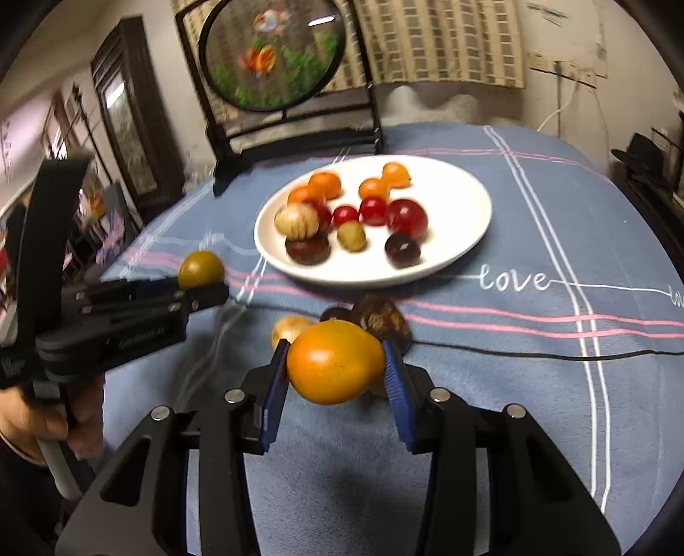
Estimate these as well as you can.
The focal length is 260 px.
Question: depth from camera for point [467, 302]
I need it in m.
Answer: Roughly 0.189 metres

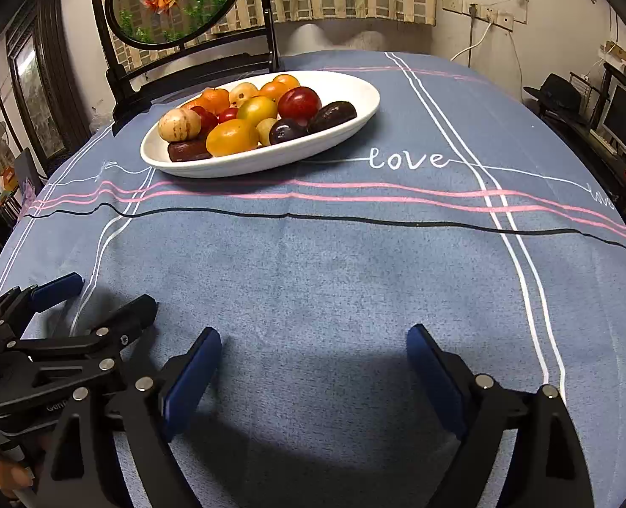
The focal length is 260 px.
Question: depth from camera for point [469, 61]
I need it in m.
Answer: Roughly 0.699 metres

